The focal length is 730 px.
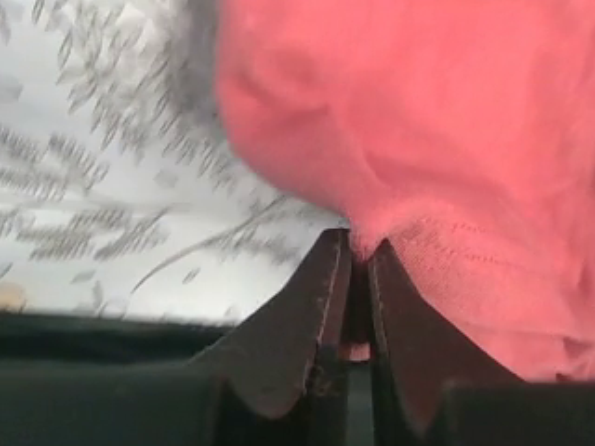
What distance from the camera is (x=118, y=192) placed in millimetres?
198

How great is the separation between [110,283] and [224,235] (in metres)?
0.034

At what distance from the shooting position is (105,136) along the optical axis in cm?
18.9

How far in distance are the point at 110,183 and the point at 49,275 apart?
0.031 meters

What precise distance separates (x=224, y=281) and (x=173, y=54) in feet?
0.240

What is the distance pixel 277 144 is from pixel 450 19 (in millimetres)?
64

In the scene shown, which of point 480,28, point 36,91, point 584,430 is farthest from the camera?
point 480,28

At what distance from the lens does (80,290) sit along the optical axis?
21.0 centimetres

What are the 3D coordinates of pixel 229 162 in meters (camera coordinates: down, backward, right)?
(-0.017, -0.205, -0.019)

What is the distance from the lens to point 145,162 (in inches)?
7.75

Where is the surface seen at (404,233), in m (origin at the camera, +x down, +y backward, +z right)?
(0.002, -0.162, 0.024)

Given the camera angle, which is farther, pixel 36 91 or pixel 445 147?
pixel 445 147

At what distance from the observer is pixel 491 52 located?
0.685 feet

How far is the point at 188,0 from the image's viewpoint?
178 mm

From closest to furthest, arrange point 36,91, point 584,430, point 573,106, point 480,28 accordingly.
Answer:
point 584,430
point 36,91
point 480,28
point 573,106

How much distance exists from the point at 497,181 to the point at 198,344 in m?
0.106

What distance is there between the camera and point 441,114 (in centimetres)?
20.5

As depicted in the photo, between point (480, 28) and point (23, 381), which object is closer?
point (23, 381)

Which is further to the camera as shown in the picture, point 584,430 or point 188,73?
point 188,73

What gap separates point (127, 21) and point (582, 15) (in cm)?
13.8

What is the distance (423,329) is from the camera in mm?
94

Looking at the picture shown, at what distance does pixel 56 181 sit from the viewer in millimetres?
191

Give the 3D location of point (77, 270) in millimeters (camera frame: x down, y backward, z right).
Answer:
(13, -207, -60)
